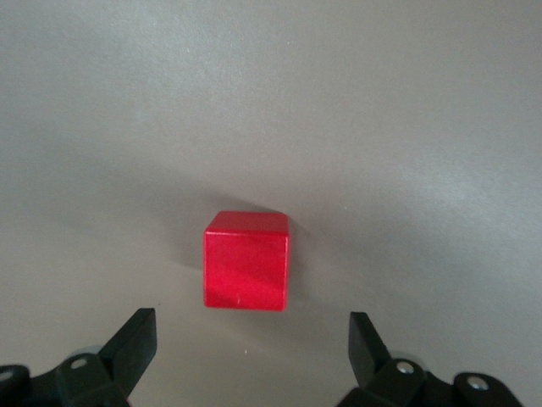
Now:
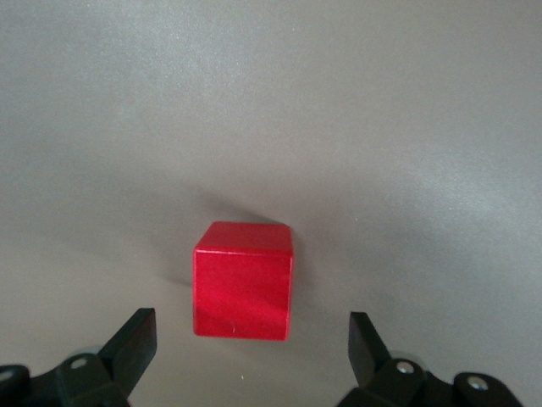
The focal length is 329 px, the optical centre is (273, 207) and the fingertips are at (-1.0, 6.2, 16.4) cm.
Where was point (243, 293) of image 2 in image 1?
[246, 268]
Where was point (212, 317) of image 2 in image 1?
[220, 289]
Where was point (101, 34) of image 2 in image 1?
[122, 48]
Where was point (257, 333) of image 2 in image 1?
[257, 304]
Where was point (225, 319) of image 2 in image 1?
[231, 291]
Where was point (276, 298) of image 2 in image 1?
[274, 272]
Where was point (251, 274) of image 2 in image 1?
[253, 252]
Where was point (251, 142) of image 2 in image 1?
[252, 141]
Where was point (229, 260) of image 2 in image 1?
[235, 241]
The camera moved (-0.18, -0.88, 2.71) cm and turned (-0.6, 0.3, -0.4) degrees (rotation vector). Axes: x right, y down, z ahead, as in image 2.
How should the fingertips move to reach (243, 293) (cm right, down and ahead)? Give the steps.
In image 1: (246, 268)
Lens distortion: small
Corrected for the turn = (246, 268) rotated by (0.6, -0.3, 0.4) degrees = (244, 264)
Shift in y = 264 - 293 = -29 px
Pixels from centre = 264 - 207 = 57 px
Depth = (focal length × move down - pixels from centre × move ahead) / shift = (329 × (-0.88) - 57 × 2.71) / (-29) = (-289.52 - 154.47) / (-29) = -443.99 / (-29) = 15.3 cm
Right of the camera = (x - centre x) × depth / focal length = (243 - 273) × 15.3 / 329 = -1.4 cm
Down from the camera = (y - centre y) × depth / focal length = (293 - 207) × 15.3 / 329 = 4.0 cm
From the fingertips = (right, down, depth) - fingertips = (-1.4, 4.0, 15.3) - (-1.0, 6.2, 16.4) = (-0.4, -2.2, -1.1) cm
Would closing now pinch that exact spot? no
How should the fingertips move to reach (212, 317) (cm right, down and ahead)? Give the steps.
In image 1: (220, 289)
Lens distortion: small
Corrected for the turn = (220, 289) rotated by (0.6, -0.3, 0.4) degrees = (218, 285)
Shift in y = 285 - 317 = -32 px
Pixels from centre = 285 - 207 = 78 px
Depth = (focal length × move down - pixels from centre × move ahead) / shift = (329 × (-0.88) - 78 × 2.71) / (-32) = (-289.52 - 211.38) / (-32) = -500.9 / (-32) = 15.7 cm
Right of the camera = (x - centre x) × depth / focal length = (212 - 273) × 15.7 / 329 = -2.9 cm
Down from the camera = (y - centre y) × depth / focal length = (317 - 207) × 15.7 / 329 = 5.2 cm
From the fingertips = (right, down, depth) - fingertips = (-2.9, 5.2, 15.7) - (-1.0, 6.2, 16.4) = (-1.9, -1.0, -0.7) cm
Would closing now pinch that exact spot? maybe
